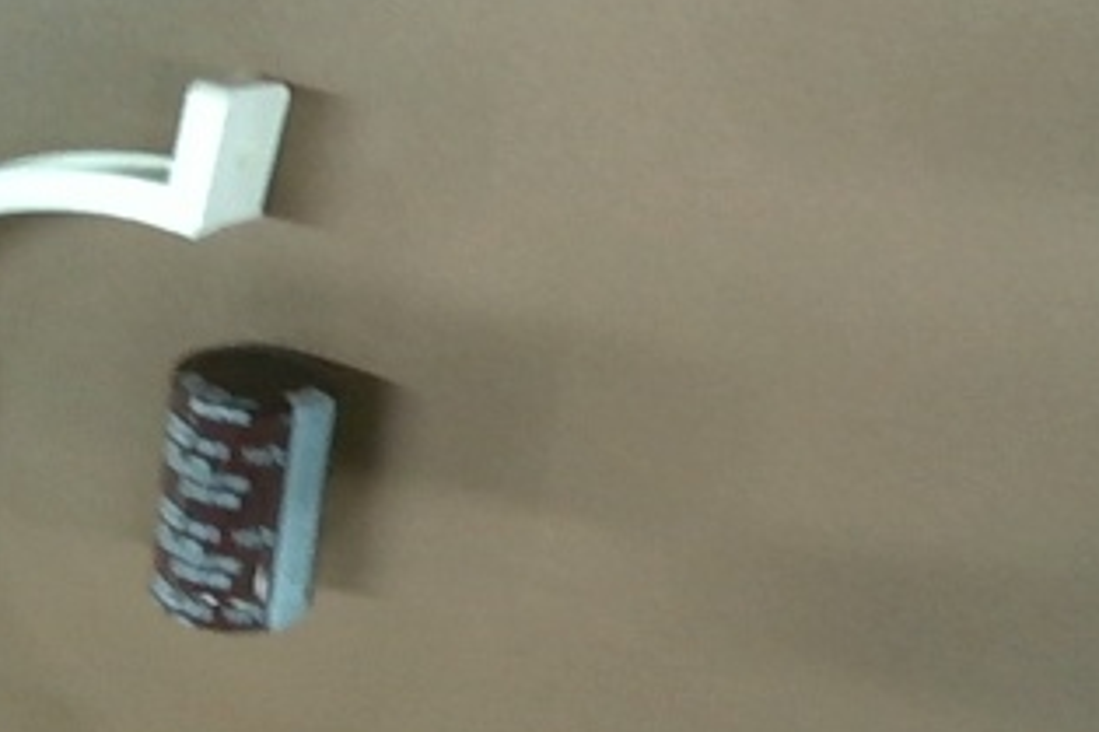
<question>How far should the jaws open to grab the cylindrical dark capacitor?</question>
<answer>2.7 cm</answer>
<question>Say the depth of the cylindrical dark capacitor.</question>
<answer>23.2 cm</answer>
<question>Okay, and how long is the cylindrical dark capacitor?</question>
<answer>5.1 cm</answer>
